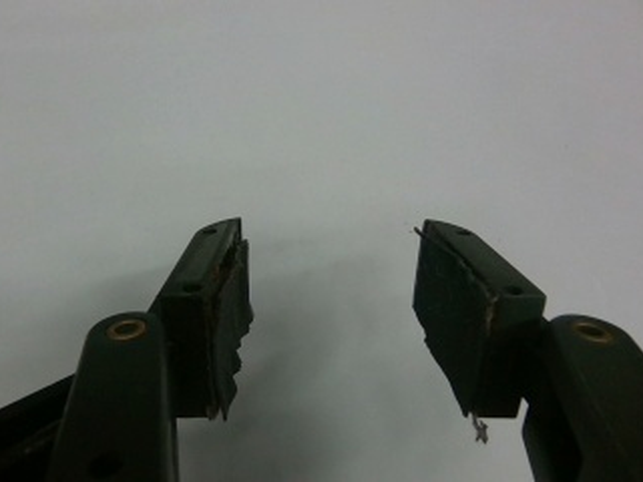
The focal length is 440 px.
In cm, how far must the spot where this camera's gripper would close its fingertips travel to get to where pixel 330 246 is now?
4.8

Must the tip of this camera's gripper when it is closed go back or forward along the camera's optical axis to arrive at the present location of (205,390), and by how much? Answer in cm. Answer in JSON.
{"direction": "back", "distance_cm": 3.7}

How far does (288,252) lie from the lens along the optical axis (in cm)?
15.6

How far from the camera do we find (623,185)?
206 mm

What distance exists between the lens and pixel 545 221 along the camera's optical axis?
186 mm

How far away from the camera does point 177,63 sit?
0.643 ft

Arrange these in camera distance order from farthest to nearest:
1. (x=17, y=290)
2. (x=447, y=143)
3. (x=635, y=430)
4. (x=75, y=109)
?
(x=447, y=143), (x=75, y=109), (x=17, y=290), (x=635, y=430)

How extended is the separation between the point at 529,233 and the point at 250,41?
6.14 inches

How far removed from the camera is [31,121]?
16.4 cm

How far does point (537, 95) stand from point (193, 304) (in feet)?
0.734

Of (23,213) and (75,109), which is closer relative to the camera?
(23,213)

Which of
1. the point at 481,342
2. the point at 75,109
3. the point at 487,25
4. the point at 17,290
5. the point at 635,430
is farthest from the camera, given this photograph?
the point at 487,25

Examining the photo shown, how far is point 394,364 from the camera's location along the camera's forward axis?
14.1cm

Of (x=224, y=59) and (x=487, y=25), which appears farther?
(x=487, y=25)

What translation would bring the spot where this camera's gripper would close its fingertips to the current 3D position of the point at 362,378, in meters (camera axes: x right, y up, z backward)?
(0.011, -0.041, -0.025)

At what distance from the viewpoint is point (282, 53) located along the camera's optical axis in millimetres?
212

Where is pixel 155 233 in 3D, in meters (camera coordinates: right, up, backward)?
(-0.058, 0.002, -0.149)

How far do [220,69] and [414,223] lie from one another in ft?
0.372

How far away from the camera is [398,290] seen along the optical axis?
0.512ft

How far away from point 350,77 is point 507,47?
102 mm

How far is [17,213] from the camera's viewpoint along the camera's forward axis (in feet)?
0.469

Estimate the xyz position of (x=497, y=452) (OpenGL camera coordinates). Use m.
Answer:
(0.052, -0.063, -0.132)

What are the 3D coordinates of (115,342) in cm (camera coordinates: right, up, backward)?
(-3.2, -1.6, -6.5)

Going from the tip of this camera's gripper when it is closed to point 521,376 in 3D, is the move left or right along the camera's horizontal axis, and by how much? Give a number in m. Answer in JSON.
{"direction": "right", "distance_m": 0.033}

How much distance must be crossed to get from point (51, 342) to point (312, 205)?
0.324 ft

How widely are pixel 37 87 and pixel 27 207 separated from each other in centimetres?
6.2

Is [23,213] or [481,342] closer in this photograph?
[481,342]
